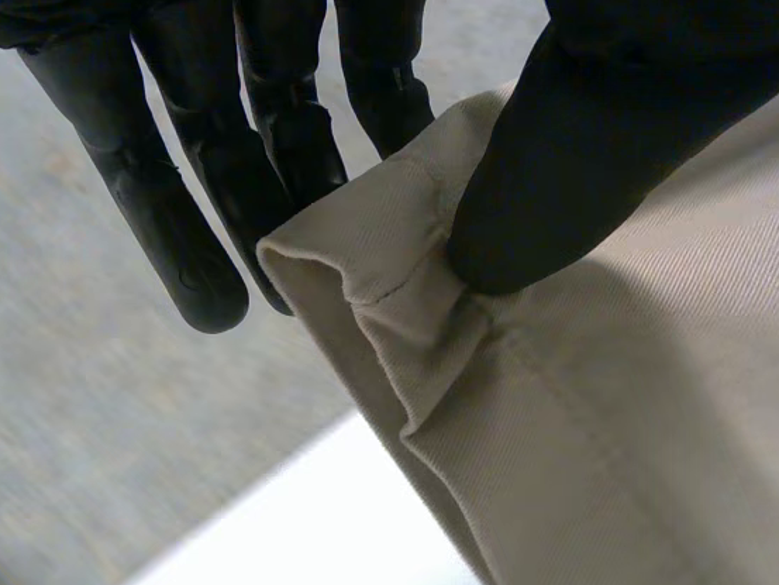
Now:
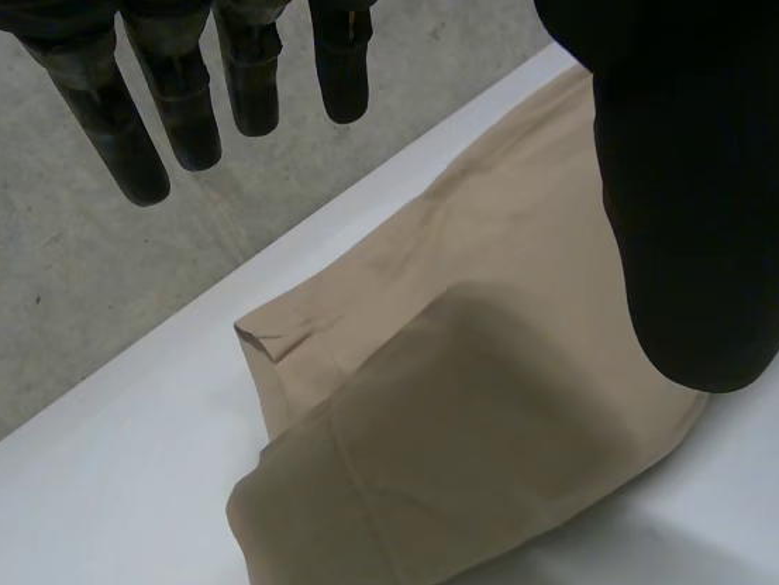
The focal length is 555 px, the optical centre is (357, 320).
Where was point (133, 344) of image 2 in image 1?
[346, 417]
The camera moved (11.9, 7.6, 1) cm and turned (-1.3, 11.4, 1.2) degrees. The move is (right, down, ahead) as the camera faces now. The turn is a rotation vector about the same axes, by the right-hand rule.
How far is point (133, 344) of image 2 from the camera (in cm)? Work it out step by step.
In image 1: (346, 417)
Lens distortion: small
With the camera's turn undone = (346, 417) rotated by (1.3, -11.4, -1.2) degrees = (236, 408)
Parallax in x = 236 − 133 = 103 px
Pixels from centre = 236 − 357 = -121 px
Depth = (focal length × move right − pixels from centre × move ahead) ÷ parallax = (555 × 11.9 − (-121) × 1) ÷ 103 = (6604.5 − (-121)) ÷ 103 = 6725.5 ÷ 103 = 65.3 cm
